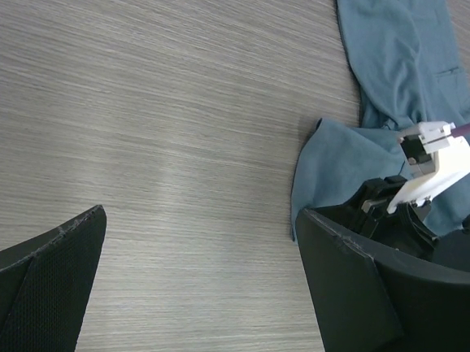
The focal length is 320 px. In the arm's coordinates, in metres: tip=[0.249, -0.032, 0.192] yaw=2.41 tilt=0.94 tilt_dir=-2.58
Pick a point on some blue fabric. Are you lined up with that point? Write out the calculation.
Blue fabric: at (397, 32)
Going straight down, the gripper lands at: (139, 194)
Error right in the image ≈ 0.351 m
Error up in the image ≈ 0.221 m
Image right, in the arm's axes = (cos(yaw), sin(yaw)) = (cos(2.41), sin(2.41)) = (-0.744, 0.668)
Image up, in the arm's axes = (-sin(yaw), cos(yaw)) = (-0.668, -0.744)
Move = error right × image right + error up × image up = 0.351 × (-0.744, 0.668) + 0.221 × (-0.668, -0.744) = (-0.409, 0.070) m
Goal = tip + move = (0.249, -0.032) + (-0.409, 0.070) = (-0.160, 0.038) m
Length of the move = √((-0.409)² + 0.070²) = 0.415 m
Lined up (within 0.02 m)? 0.415 ≥ 0.02, so no
